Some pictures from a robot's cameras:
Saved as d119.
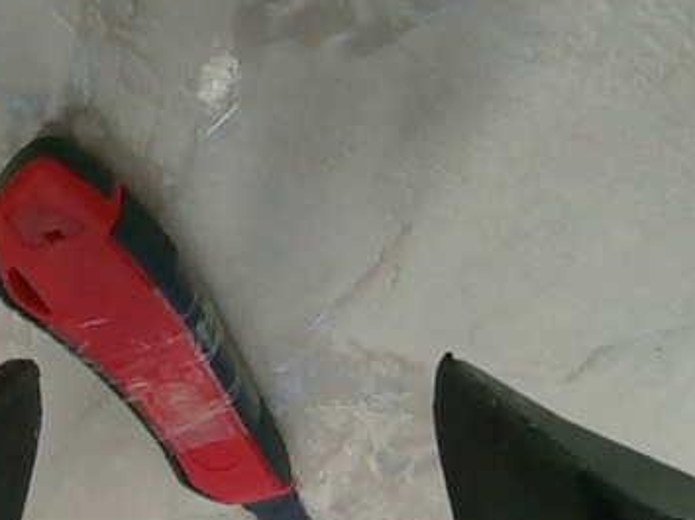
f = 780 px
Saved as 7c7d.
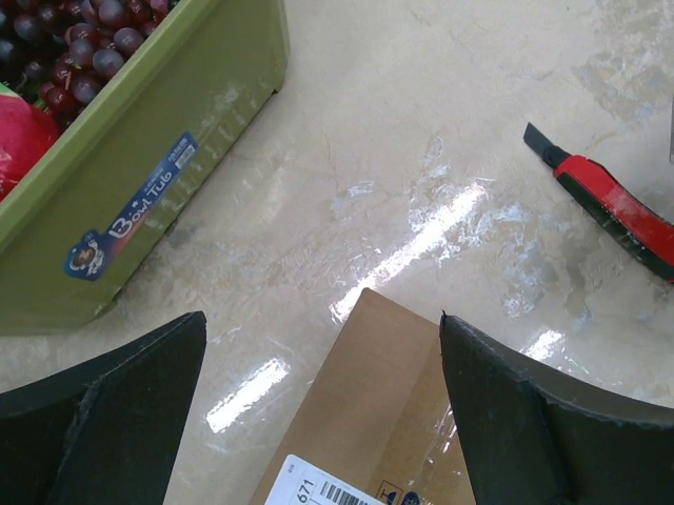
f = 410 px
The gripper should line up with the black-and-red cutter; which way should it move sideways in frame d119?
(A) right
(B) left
(B)
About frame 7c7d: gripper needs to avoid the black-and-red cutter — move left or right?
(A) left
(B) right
(A)
